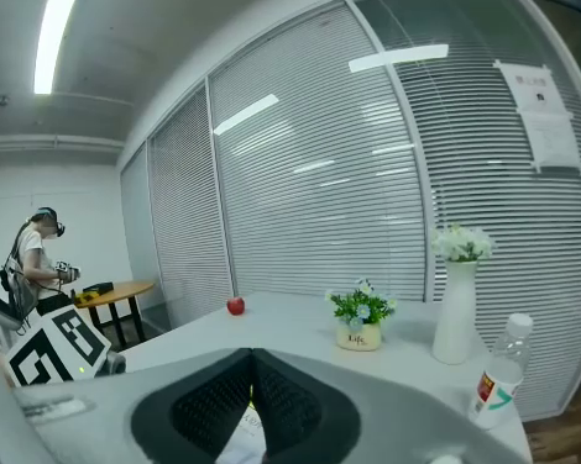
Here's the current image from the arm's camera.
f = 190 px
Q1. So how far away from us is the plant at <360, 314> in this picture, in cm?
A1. 42.2cm

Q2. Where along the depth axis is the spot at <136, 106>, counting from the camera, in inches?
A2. 72.1in

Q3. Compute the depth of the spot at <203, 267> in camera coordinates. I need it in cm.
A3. 131.7cm

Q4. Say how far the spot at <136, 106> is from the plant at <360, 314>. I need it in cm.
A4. 330.8cm

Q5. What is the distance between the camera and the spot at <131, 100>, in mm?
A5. 1920mm

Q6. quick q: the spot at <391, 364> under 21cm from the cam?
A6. No

